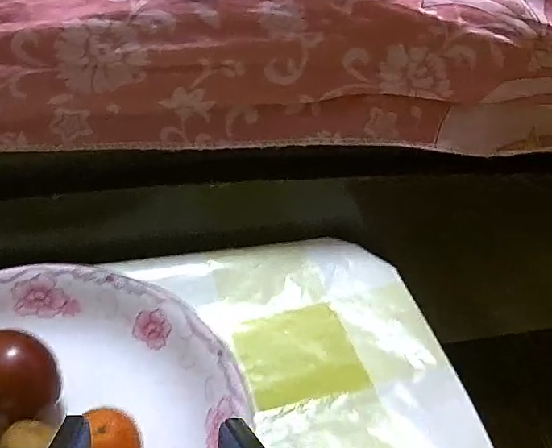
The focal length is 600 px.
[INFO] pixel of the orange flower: Orange flower not visible.
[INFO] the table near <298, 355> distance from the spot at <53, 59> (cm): 18.3
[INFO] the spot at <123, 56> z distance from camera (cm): 26.9
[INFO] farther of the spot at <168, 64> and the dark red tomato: spot at <168, 64>
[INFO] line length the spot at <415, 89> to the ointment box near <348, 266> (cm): No ointment box visible.
